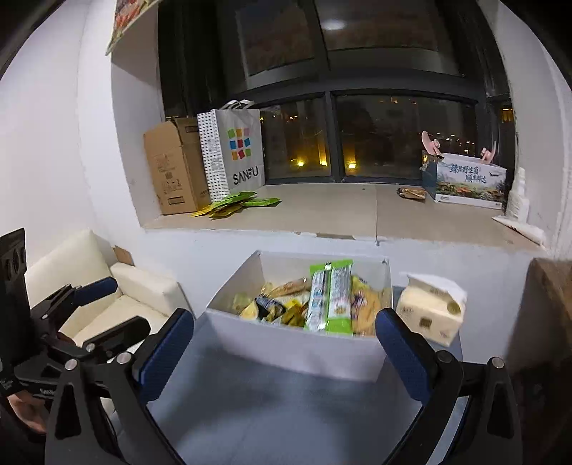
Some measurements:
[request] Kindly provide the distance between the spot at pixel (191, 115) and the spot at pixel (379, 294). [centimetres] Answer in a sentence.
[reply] The direct distance between the spot at pixel (191, 115) and the spot at pixel (379, 294) works out to 126.0cm.
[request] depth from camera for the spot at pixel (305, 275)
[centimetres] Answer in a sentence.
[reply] Along the camera's viewing axis, the spot at pixel (305, 275) is 48.2cm out.
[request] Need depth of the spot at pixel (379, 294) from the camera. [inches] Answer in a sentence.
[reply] In camera coordinates, the spot at pixel (379, 294) has a depth of 11.8in.
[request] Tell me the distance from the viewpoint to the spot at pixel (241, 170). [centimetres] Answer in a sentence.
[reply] The estimated depth of the spot at pixel (241, 170) from the camera is 92.2cm.
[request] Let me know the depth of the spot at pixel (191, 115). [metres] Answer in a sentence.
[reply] The z-distance from the camera to the spot at pixel (191, 115) is 1.003m.
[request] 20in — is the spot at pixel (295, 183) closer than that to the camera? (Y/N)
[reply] N
